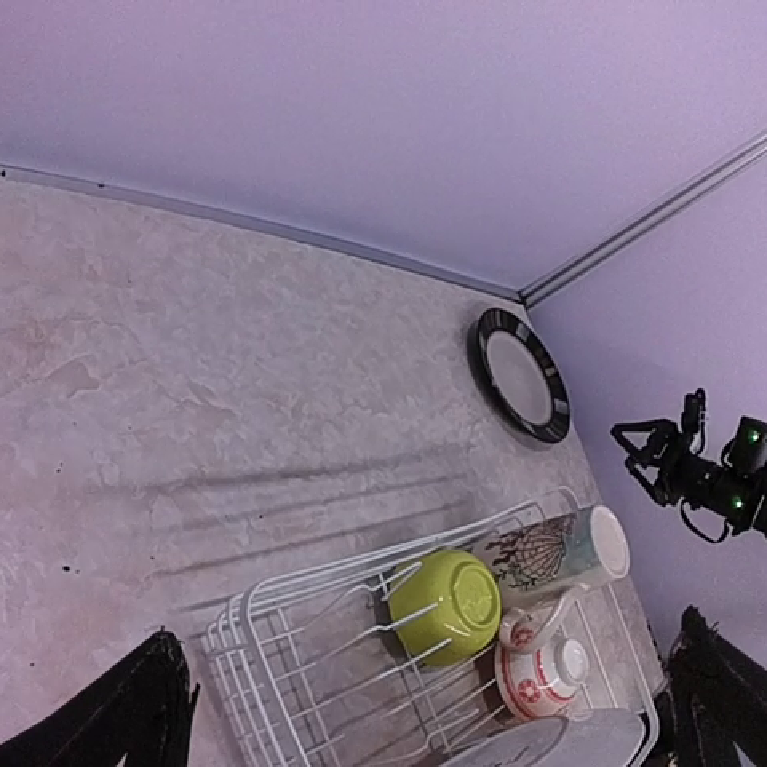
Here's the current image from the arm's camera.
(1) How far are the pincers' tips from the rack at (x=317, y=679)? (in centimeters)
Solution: 36.1
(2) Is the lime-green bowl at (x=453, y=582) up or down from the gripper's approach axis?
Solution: down
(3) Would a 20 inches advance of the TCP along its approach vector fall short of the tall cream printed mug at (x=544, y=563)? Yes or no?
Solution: no
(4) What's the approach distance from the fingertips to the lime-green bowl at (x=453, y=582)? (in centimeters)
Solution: 27.1
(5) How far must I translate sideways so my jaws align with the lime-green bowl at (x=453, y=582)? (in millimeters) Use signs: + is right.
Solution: 28
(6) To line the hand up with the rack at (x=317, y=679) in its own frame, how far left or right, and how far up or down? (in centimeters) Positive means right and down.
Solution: (-8.1, 29.4)
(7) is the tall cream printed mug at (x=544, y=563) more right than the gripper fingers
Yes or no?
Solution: yes
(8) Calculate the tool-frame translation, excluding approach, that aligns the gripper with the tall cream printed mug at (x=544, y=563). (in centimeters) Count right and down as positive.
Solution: (11.4, 27.5)
